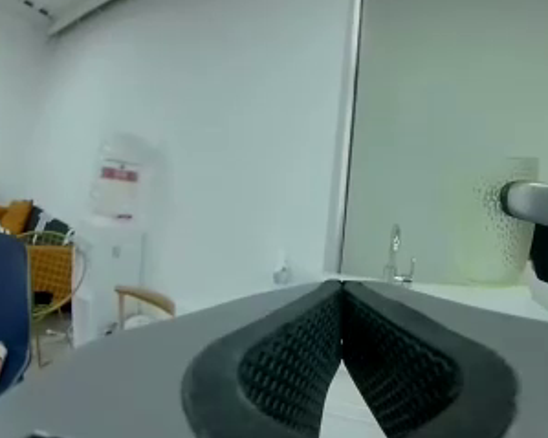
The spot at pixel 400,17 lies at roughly 1056 mm from the camera.
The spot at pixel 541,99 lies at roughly 761 mm from the camera.
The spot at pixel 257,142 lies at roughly 1246 mm from the camera.
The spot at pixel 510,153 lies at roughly 857 mm from the camera.
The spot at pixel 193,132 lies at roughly 1446 mm from the camera.
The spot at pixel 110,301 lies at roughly 1475 mm from the camera.
